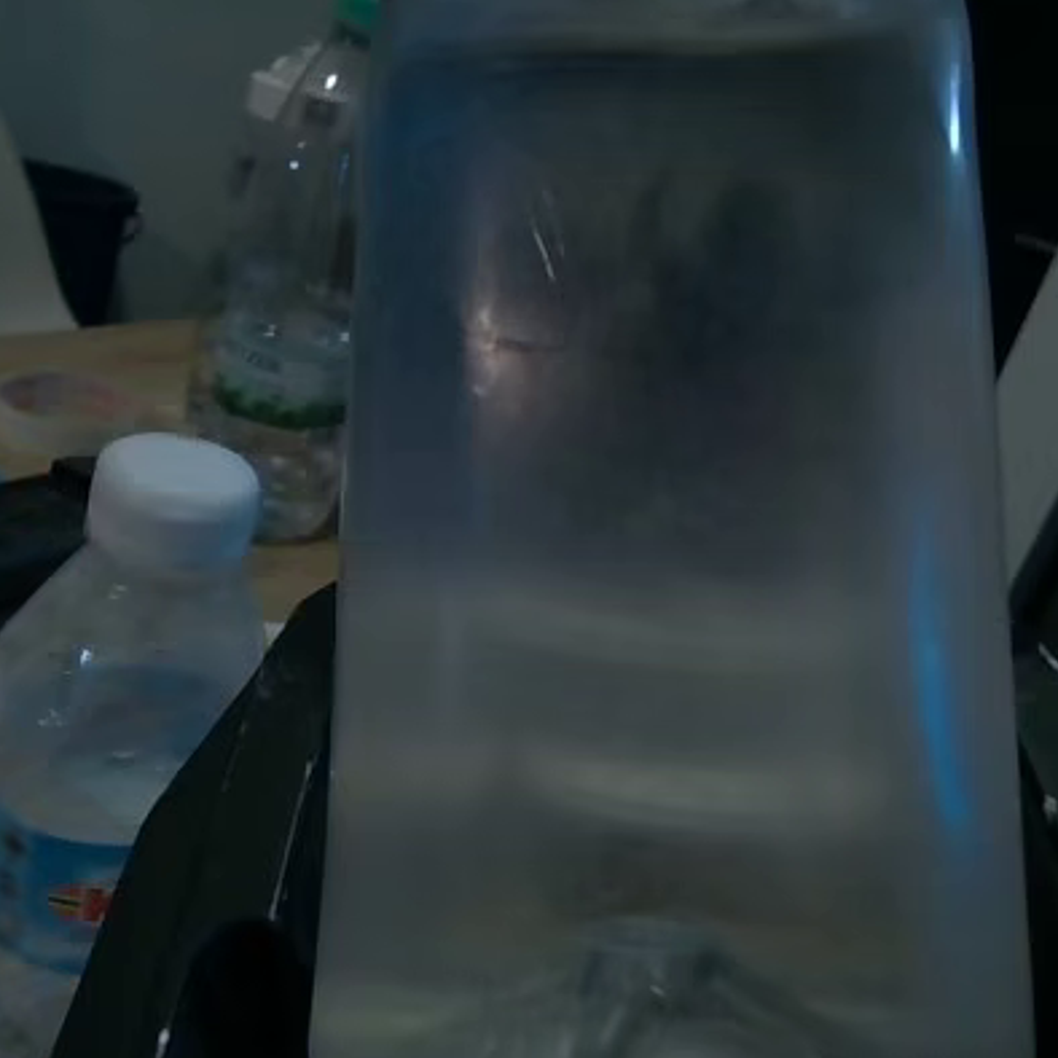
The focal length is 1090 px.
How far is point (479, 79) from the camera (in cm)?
7.1
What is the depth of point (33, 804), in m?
0.201
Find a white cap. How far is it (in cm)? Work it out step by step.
Location: (173, 506)
Endpoints: (93, 491), (257, 518)
Size in pixels = sqrt((257 - 93)^2 + (518 - 491)^2) = 166 px
Actual size: about 2.9 cm
Depth = focal length * actual size / size in pixels = 1090 * 2.9 / 166 = 19.0 cm
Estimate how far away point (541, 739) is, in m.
0.067
